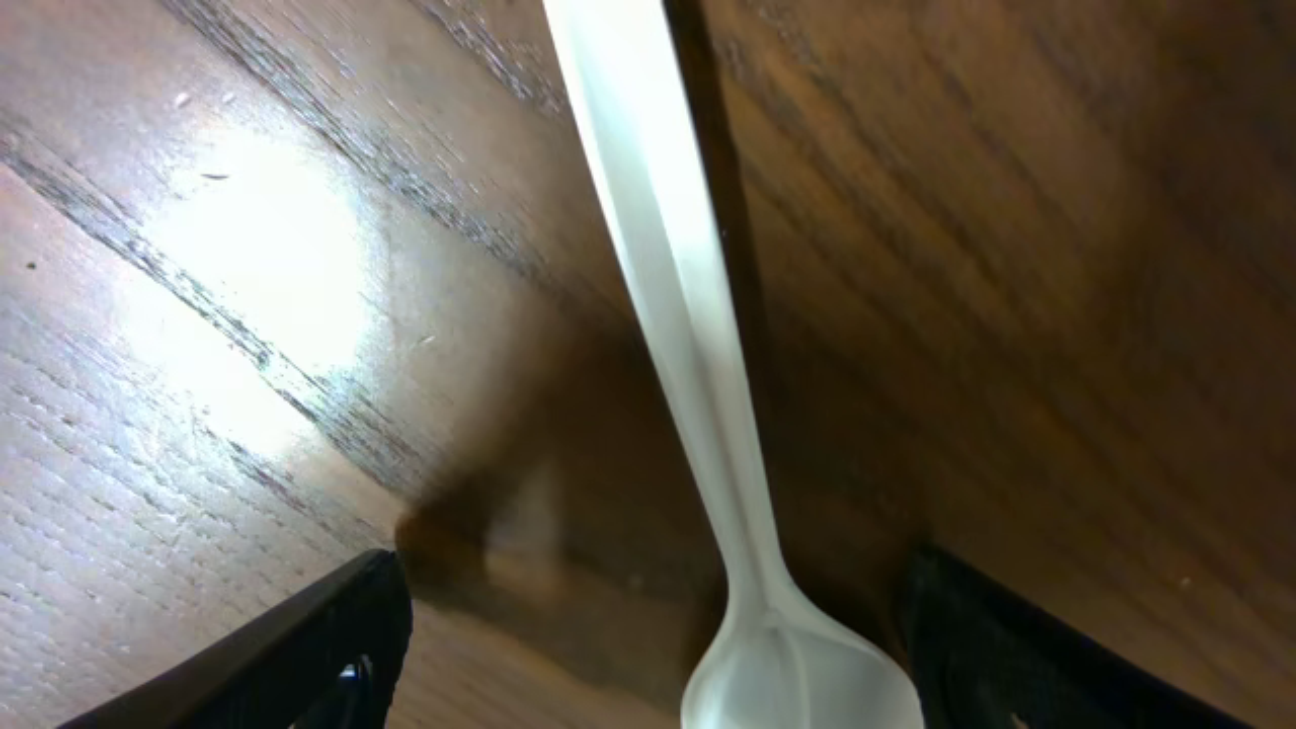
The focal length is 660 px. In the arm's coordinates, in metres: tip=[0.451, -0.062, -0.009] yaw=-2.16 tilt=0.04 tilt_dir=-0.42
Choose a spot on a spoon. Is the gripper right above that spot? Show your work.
Spoon: pixel (790, 671)
Where the gripper would land: (641, 578)
Gap right in the image: about 0.023 m
Gap up in the image: about -0.015 m
Image right, in the arm's axes = (cos(yaw), sin(yaw)) = (cos(-2.16), sin(-2.16)) = (-0.556, -0.831)
Image up, in the arm's axes = (-sin(yaw), cos(yaw)) = (0.831, -0.556)
Move = gap right * image right + gap up * image up = 0.023 * (-0.556, -0.831) + (-0.015) * (0.831, -0.556) = (-0.025, -0.011) m
New position = tip + move = (0.451, -0.062) + (-0.025, -0.011) = (0.426, -0.073) m
Distance to move = sqrt((-0.025)^2 + (-0.011)^2) = 0.027 m
Lined up (within 0.02 m)? 0.027 >= 0.02, so no
